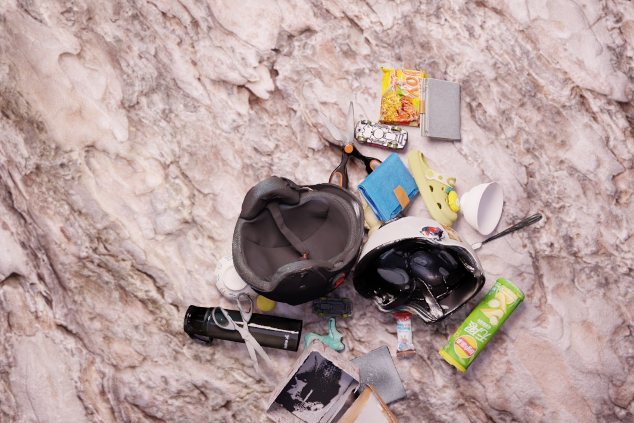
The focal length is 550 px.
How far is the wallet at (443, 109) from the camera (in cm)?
121.1
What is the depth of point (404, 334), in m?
1.187
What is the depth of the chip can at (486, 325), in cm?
118.4
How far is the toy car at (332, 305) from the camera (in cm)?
119.3
